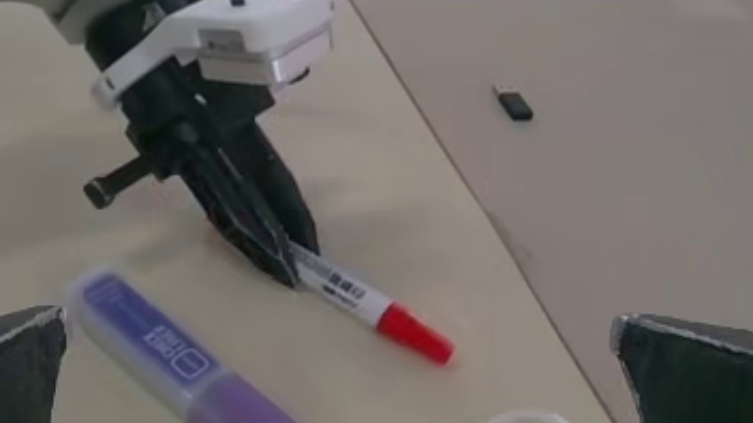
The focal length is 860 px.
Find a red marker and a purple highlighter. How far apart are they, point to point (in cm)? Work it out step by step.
Red marker: pixel (381, 312), depth ≈ 35.9 cm
Purple highlighter: pixel (219, 404), depth ≈ 30.8 cm
Gap in the image plane ≈ 7.1 cm
Depth gap = 35.9 - 30.8 = 5.1 cm
Straight-line distance = √(gap in the image plane² + depth gap²) = √(7.1² + 5.1²) = 8.7 cm
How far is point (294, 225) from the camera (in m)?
0.376
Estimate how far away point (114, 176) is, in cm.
35.1
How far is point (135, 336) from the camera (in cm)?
32.5
